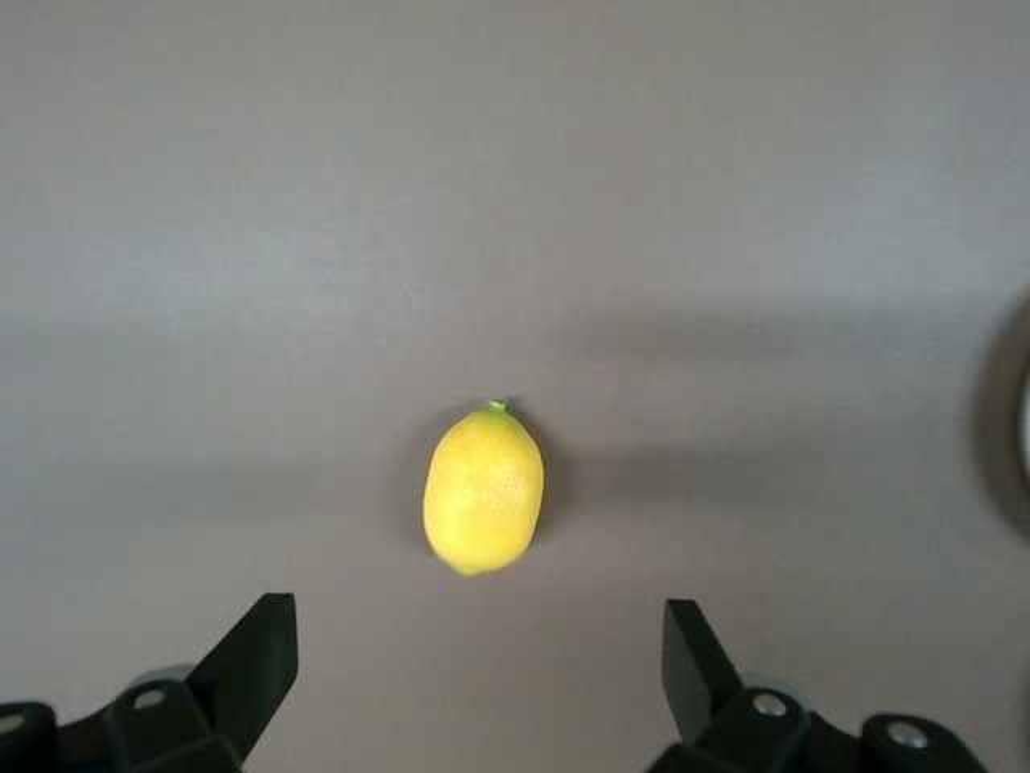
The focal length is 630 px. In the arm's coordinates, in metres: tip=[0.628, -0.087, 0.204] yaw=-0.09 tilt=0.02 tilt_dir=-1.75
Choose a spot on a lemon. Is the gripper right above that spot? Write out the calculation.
Lemon: pixel (483, 490)
Spot straight below the gripper: (500, 483)
Error right in the image ≈ -0.009 m
Error up in the image ≈ -0.003 m
Image right, in the arm's axes = (cos(yaw), sin(yaw)) = (cos(-0.09), sin(-0.09)) = (0.996, -0.090)
Image up, in the arm's axes = (-sin(yaw), cos(yaw)) = (0.090, 0.996)
Move = error right × image right + error up × image up = -0.009 × (0.996, -0.090) + (-0.003) × (0.090, 0.996) = (-0.009, -0.002) m
New position = tip + move = (0.628, -0.087) + (-0.009, -0.002) = (0.619, -0.089) m
Length of the move = √((-0.009)² + (-0.002)²) = 0.009 m
Lined up (within 0.02 m)? 0.009 < 0.02, so yes
